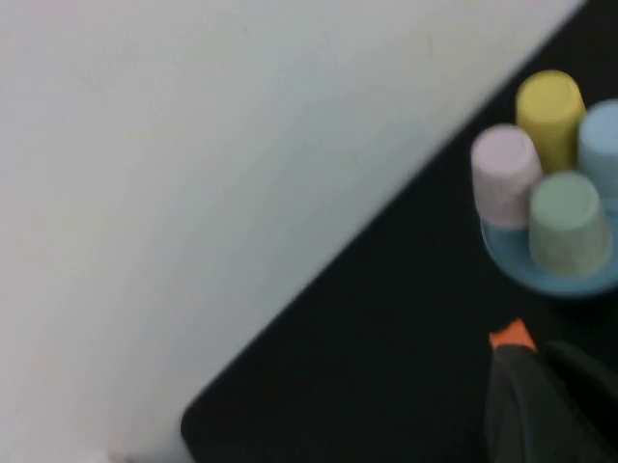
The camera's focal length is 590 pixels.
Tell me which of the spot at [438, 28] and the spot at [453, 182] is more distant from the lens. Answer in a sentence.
Of the spot at [438, 28] and the spot at [453, 182], the more remote from the camera is the spot at [453, 182].

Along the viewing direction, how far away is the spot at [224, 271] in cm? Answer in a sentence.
The z-distance from the camera to the spot at [224, 271] is 64.7 cm.

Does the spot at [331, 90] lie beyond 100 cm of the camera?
nope

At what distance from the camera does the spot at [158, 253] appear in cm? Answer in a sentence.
The picture puts the spot at [158, 253] at a depth of 57.6 cm.

